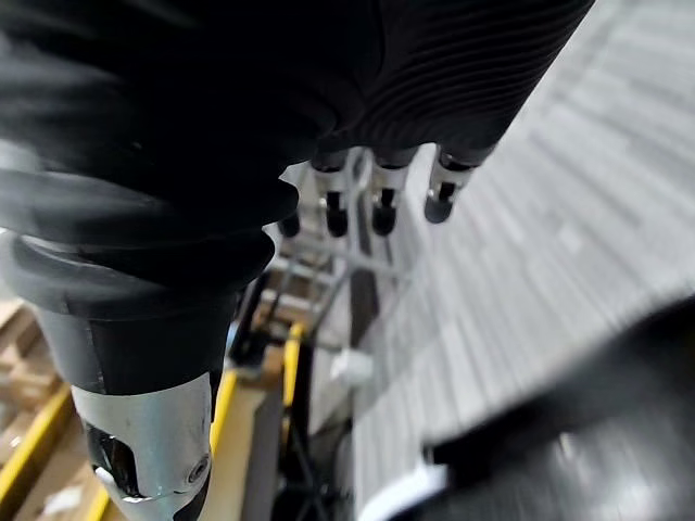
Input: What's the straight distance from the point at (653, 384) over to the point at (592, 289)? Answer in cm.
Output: 65.1
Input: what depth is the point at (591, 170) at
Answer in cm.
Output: 77.9
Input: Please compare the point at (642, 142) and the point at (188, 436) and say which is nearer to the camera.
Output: point at (188, 436)
